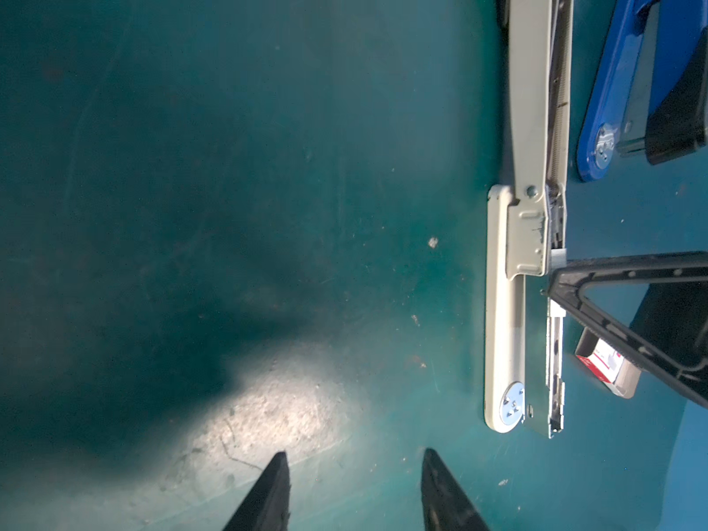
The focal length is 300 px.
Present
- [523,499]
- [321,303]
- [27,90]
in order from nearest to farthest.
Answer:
[27,90]
[321,303]
[523,499]

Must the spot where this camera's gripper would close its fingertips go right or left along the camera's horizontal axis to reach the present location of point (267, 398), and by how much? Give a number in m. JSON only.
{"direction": "left", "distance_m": 0.035}

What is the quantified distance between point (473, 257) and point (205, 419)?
0.15 metres

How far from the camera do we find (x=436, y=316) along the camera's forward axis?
0.16 m

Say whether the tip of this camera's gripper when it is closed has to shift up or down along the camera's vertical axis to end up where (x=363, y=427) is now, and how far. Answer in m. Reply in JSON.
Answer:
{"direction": "down", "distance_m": 0.018}

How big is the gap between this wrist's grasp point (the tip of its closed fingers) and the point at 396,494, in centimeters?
9.8

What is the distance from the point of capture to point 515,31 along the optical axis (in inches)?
6.04

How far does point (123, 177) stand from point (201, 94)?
0.04 m

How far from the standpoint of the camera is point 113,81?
9.0 cm

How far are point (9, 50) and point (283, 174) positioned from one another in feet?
0.24

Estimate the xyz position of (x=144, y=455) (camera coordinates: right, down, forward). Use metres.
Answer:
(-0.073, 0.062, 0.098)

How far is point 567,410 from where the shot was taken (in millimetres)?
254

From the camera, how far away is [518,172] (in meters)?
0.16

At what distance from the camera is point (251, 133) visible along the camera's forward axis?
4.30 inches

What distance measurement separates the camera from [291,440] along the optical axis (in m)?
0.12

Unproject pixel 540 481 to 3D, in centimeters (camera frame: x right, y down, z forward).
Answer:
(16.1, 17.4, 24.3)

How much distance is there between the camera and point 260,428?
11.8 centimetres

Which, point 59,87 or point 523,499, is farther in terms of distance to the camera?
point 523,499

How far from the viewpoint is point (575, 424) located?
0.870 ft

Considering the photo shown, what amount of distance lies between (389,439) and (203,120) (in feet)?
0.52

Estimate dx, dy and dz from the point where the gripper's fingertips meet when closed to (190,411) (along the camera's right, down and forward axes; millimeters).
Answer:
(-59, -9, 15)

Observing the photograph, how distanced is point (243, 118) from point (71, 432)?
0.11 metres

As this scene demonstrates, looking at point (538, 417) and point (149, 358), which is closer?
point (149, 358)

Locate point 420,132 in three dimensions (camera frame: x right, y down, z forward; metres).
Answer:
(0.032, -0.058, 0.147)

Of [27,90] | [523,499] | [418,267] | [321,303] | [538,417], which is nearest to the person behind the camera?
[27,90]

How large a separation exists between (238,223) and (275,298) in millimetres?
29
